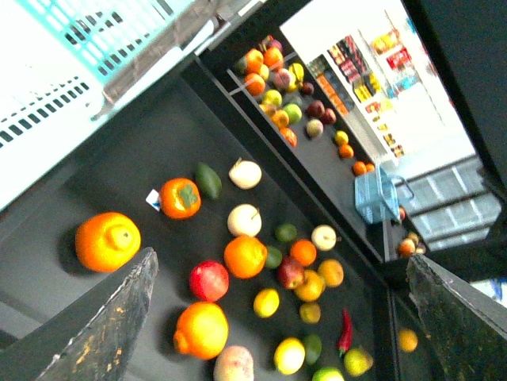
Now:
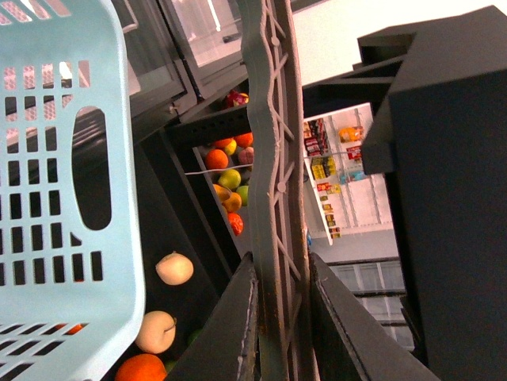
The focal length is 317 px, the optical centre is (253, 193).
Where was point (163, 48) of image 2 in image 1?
out of view
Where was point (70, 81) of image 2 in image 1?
out of view
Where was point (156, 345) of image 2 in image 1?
[248, 230]
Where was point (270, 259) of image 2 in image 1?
moved
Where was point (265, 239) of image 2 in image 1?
moved
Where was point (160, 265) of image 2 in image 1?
[232, 171]
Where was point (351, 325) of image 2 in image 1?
on the gripper
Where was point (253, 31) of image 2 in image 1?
moved
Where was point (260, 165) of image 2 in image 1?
moved
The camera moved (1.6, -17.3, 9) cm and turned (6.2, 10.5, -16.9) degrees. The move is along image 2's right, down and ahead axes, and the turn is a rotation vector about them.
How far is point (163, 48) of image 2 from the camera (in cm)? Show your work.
In image 1: out of view, so can't triangulate
Depth by eye ≈ 73.2 cm
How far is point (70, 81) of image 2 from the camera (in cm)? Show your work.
In image 1: out of view, so can't triangulate
Depth by eye ≈ 27.0 cm
